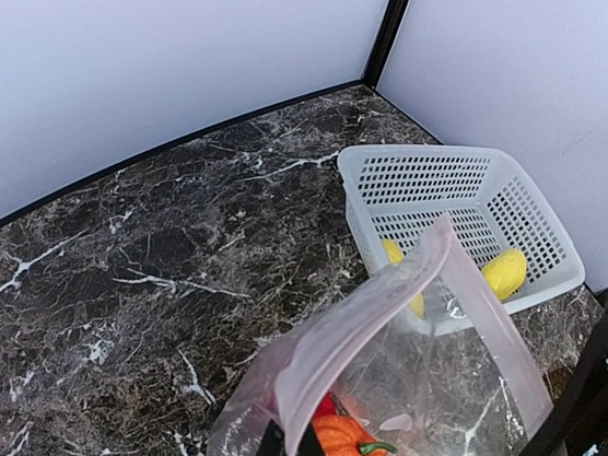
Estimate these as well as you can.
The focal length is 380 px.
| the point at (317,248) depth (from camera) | 0.50 m |
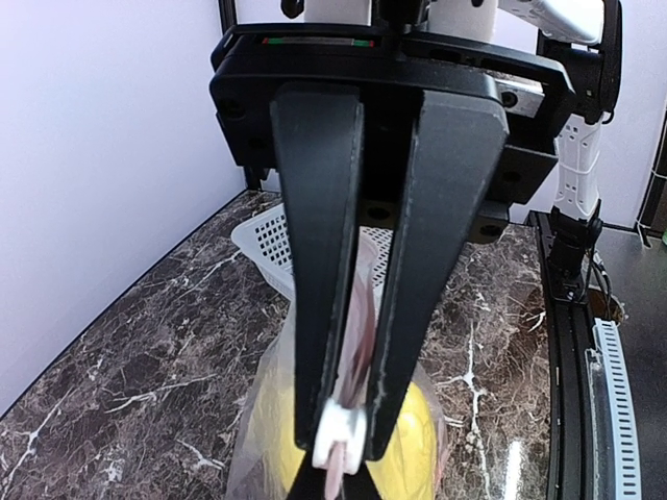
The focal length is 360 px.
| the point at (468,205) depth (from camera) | 0.06 m |
